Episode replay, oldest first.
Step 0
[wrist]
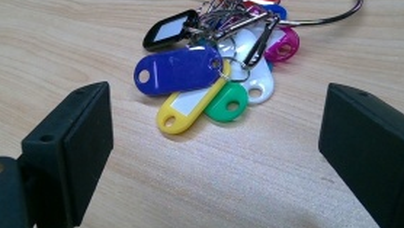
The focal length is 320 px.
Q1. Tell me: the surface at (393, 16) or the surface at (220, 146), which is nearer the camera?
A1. the surface at (220, 146)

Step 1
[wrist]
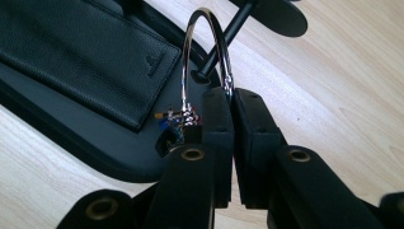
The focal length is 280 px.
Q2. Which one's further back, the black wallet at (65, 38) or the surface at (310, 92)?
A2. the surface at (310, 92)

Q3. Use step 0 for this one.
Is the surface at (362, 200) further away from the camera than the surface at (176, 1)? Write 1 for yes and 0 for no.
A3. 0

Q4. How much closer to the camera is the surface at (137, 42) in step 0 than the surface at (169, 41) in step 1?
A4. 8.7 cm

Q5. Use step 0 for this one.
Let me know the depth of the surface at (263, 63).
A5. ~16.1 cm

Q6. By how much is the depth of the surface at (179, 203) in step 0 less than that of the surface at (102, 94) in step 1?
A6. 13.5 cm

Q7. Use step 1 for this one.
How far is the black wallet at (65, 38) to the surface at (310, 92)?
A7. ~26.3 cm

